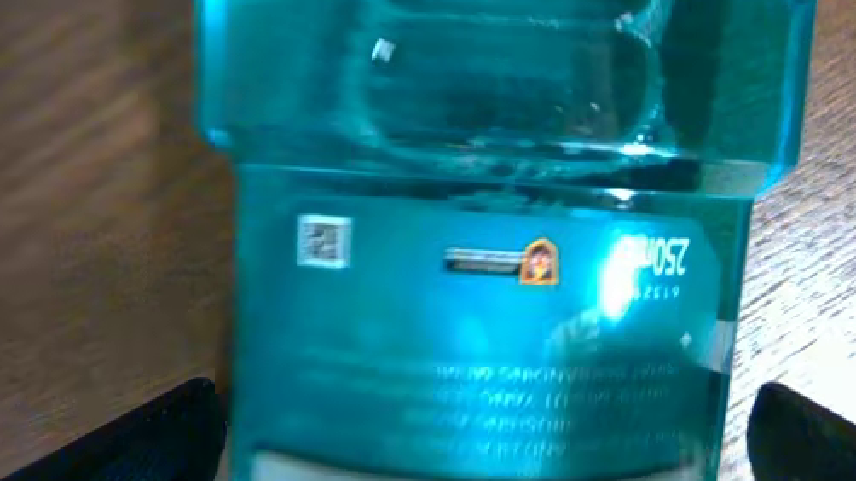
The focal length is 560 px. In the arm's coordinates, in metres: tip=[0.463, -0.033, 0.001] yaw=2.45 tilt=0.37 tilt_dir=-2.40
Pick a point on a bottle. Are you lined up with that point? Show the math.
Bottle: pixel (505, 72)
Going straight down, the gripper lands at: (481, 411)
Gap right in the picture ≈ 0.002 m
Gap up in the picture ≈ 0.055 m
Picture right, in the arm's axes = (cos(yaw), sin(yaw)) = (cos(2.45), sin(2.45)) = (-0.770, 0.638)
Picture up, in the arm's axes = (-sin(yaw), cos(yaw)) = (-0.638, -0.770)
Move = gap right × picture right + gap up × picture up = 0.002 × (-0.770, 0.638) + 0.055 × (-0.638, -0.770) = (-0.037, -0.041) m
Goal = tip + move = (0.463, -0.033) + (-0.037, -0.041) = (0.426, -0.074) m
Distance to move = √((-0.037)² + (-0.041)²) = 0.055 m
Lined up (within 0.02 m)? 0.055 ≥ 0.02, so no
